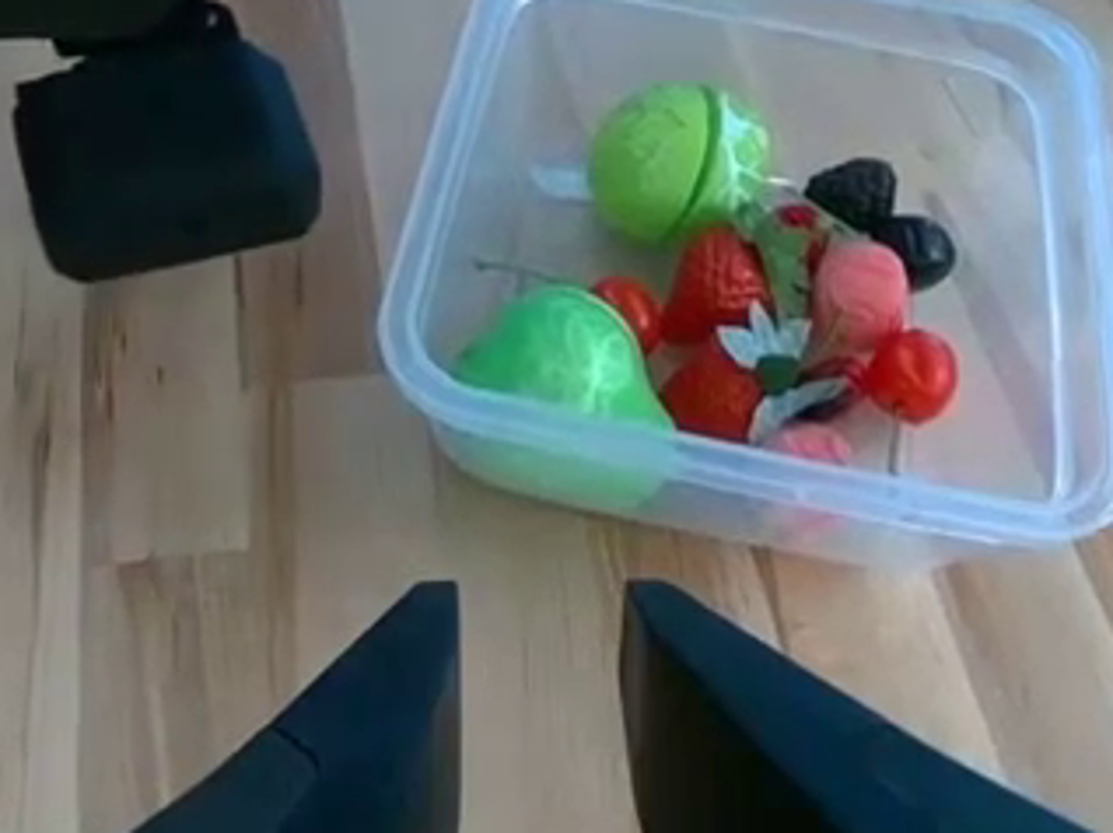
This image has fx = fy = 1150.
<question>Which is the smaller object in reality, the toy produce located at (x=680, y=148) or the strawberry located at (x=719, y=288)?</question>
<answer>The strawberry</answer>
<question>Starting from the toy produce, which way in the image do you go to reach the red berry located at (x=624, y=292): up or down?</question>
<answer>Down</answer>
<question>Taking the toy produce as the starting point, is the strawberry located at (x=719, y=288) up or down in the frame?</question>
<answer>Down</answer>
